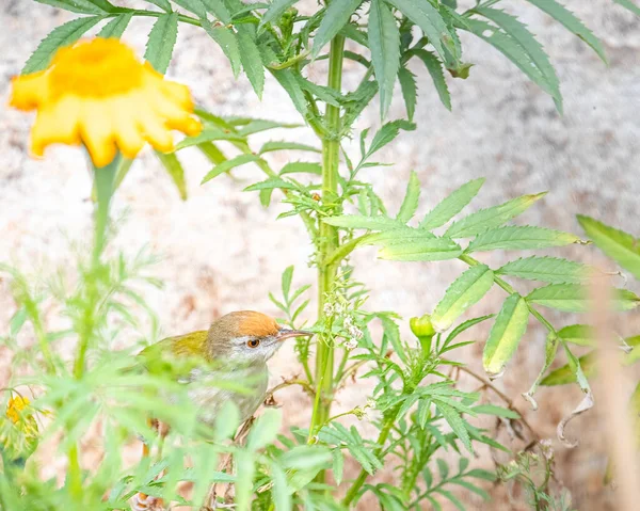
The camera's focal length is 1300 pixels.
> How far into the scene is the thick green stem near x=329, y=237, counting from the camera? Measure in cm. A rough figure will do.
57
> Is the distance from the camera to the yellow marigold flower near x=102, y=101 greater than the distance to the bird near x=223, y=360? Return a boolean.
False
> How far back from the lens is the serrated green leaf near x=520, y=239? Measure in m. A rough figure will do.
0.54
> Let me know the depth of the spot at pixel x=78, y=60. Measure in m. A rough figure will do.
0.39
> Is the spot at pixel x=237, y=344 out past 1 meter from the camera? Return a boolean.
False
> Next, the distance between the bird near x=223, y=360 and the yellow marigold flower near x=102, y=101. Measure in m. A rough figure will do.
0.20
